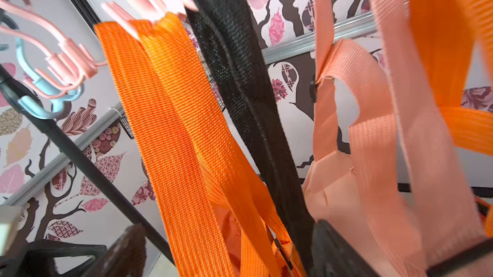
Input: Could you tell me how far to the left or right the strap @ (443, 199) is from the fingers? Answer in inches.
Output: Right by 4.5 inches
Input: How far to go forward till I'm level with the strap @ (443, 199)? Answer in inches.
Output: 1.0 inches
